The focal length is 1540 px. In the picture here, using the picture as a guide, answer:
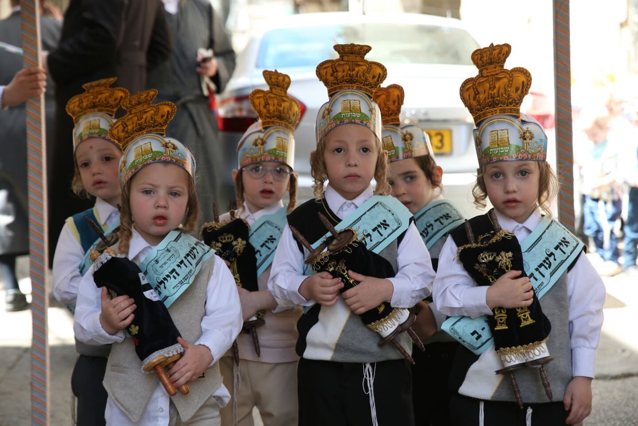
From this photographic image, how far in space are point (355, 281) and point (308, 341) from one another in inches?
13.6

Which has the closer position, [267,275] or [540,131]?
[540,131]

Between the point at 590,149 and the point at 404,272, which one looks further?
the point at 590,149

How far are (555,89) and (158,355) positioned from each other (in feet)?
6.53

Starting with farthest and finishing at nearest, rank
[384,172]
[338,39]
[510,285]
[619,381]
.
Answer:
1. [338,39]
2. [619,381]
3. [384,172]
4. [510,285]

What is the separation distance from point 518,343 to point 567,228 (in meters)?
1.14

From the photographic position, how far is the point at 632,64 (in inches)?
592

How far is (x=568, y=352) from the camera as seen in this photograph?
4.95 meters

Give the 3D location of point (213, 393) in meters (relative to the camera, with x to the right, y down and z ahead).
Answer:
(-0.35, 0.60, 5.15)

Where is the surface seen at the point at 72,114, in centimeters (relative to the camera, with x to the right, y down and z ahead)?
(-104, -42, 650)

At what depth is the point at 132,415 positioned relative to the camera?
4.86 metres

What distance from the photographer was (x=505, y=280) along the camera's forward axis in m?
4.77

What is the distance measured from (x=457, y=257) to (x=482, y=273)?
6.1 inches

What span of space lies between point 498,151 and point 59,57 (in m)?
4.64

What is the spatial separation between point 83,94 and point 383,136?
4.17 feet

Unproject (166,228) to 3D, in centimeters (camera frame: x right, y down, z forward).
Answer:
(-51, 5, 514)

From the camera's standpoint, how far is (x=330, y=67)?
565cm

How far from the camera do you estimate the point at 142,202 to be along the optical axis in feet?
16.6

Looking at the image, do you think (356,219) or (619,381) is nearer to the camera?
(356,219)

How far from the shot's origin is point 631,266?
12789 millimetres

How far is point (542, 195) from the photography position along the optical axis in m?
5.22

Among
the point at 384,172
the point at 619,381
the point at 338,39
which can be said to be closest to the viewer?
the point at 384,172

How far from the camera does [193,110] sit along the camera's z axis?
34.4 feet
